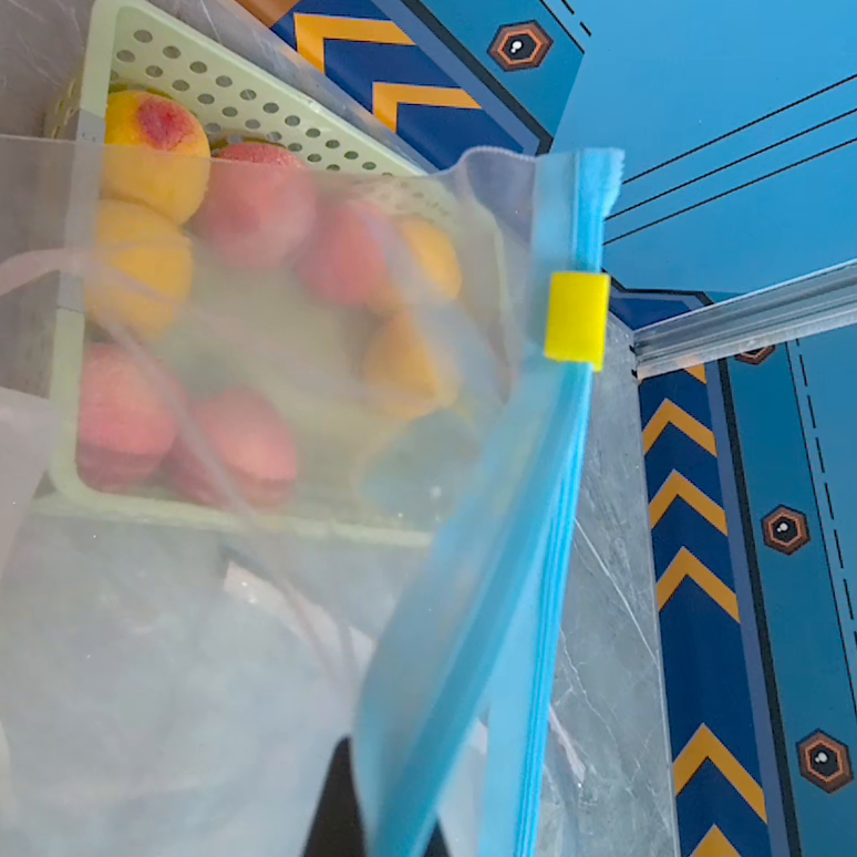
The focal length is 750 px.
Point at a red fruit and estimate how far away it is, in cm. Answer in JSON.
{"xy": [259, 202], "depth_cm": 38.6}
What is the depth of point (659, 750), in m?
0.670
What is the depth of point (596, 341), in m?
0.121
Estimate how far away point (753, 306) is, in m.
0.818
